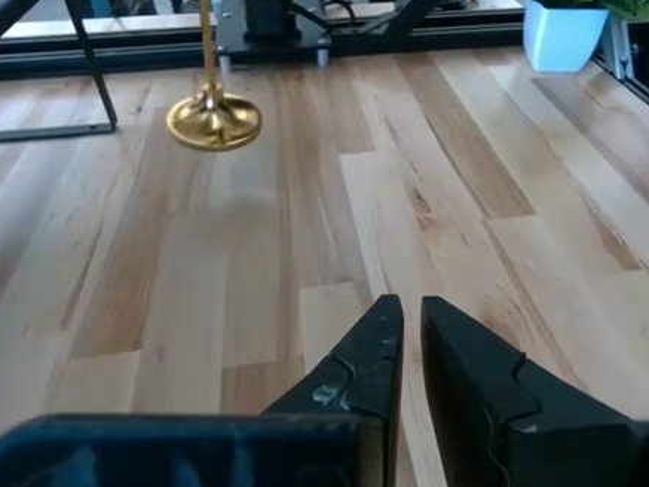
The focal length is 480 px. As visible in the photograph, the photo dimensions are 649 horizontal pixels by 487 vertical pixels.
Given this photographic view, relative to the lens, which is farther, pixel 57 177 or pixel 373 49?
pixel 373 49

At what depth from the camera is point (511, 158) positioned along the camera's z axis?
38.9cm

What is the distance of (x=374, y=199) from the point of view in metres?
0.359

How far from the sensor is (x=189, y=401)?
248 mm

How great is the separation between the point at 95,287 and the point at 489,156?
0.308m

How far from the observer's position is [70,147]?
43.6 cm

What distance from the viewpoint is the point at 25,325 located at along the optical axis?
0.291 meters

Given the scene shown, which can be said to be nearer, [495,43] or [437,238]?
[437,238]

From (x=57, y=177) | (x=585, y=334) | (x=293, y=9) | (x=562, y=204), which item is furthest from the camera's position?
(x=293, y=9)

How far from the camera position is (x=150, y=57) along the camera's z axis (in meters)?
0.541

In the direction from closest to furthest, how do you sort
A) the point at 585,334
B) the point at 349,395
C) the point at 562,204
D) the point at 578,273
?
1. the point at 349,395
2. the point at 585,334
3. the point at 578,273
4. the point at 562,204

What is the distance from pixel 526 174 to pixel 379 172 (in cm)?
11.8

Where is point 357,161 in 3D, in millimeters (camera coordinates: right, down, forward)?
(28, -68, 397)

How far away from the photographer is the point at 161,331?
11.09 inches

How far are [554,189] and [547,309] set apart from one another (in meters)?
0.125

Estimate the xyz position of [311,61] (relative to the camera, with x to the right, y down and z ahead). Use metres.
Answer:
(-0.014, -0.206, 0.548)

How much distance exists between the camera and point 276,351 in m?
0.266

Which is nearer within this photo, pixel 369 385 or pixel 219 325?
pixel 369 385

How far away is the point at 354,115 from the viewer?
1.490 feet

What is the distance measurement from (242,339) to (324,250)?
8.3 centimetres

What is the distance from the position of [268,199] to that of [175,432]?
334 mm

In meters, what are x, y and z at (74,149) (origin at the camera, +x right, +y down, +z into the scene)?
(-0.213, -0.081, 0.434)

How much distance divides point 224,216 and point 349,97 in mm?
202
